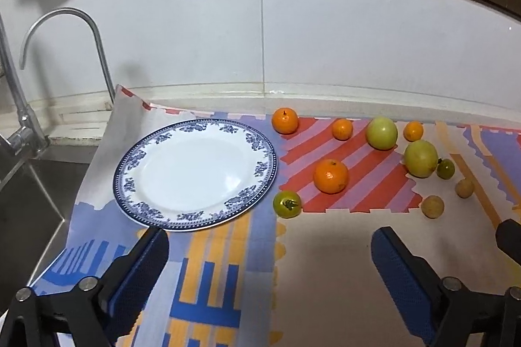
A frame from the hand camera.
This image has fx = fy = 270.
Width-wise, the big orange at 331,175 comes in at 41 mm.
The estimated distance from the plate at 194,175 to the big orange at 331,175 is 172 mm.
